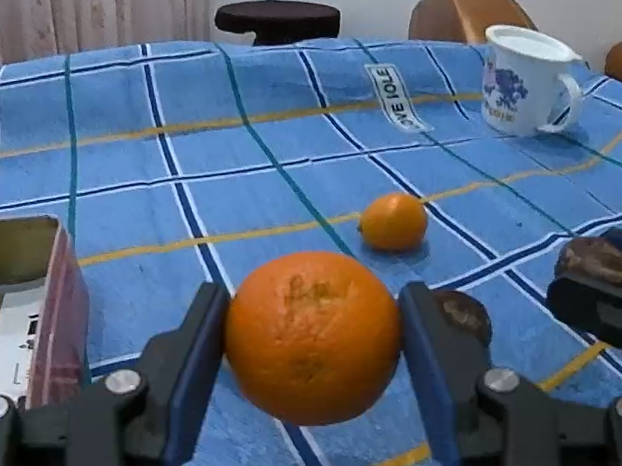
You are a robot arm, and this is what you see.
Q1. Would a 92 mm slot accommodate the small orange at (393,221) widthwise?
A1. Yes.

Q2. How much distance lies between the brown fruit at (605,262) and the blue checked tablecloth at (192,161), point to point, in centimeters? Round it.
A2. Roughly 29 cm.

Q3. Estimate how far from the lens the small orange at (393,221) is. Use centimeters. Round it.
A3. Roughly 26 cm.

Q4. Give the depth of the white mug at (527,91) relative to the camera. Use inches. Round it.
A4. Roughly 16 in.

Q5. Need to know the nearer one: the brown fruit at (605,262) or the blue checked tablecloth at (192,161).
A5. The brown fruit.

